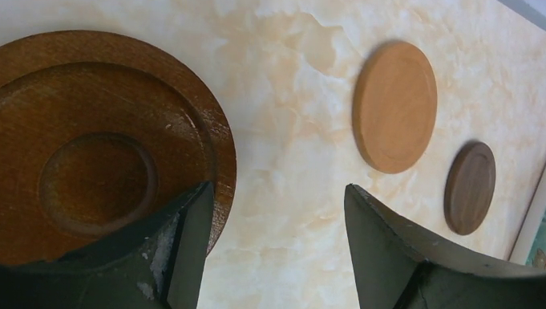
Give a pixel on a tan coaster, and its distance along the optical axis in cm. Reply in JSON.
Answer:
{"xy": [394, 105], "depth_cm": 23.3}

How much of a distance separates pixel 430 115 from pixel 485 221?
186mm

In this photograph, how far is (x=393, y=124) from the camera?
236mm

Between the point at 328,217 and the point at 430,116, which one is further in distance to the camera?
the point at 430,116

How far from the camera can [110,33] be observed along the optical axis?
124 millimetres

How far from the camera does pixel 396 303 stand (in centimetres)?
8.4

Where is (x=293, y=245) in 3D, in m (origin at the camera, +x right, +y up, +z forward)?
(0.012, -0.053, 0.204)

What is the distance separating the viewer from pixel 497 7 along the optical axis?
0.32m

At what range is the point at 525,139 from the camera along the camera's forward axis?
40.9 cm

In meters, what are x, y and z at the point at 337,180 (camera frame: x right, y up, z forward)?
(0.040, -0.016, 0.218)

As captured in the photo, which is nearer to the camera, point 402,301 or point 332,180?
point 402,301

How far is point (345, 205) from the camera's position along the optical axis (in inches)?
5.72

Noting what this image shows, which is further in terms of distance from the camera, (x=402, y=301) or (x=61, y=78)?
(x=61, y=78)

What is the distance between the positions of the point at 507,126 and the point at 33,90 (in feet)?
1.38

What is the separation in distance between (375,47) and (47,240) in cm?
20.3

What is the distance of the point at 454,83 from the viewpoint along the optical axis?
28.8 centimetres

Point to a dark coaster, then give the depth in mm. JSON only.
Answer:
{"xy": [470, 189], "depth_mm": 321}

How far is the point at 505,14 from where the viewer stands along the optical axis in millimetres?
330

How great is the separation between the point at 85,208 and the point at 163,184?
1.20 inches
